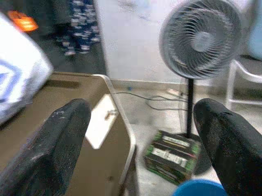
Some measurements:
The depth of the olive case at x=105, y=153 is 29.8 cm.
The depth at the spot at pixel x=188, y=72 is 58.5 cm.
In camera coordinates, the spot at pixel x=53, y=114 has a depth of 7.7 cm.
Of the pair the spot at pixel x=249, y=170 and the spot at pixel x=106, y=180, the one farther out is the spot at pixel x=106, y=180.
The depth of the spot at pixel x=229, y=44 is 53.8 cm.
Measured from the camera, the spot at pixel x=68, y=43 is 88.8 cm away.
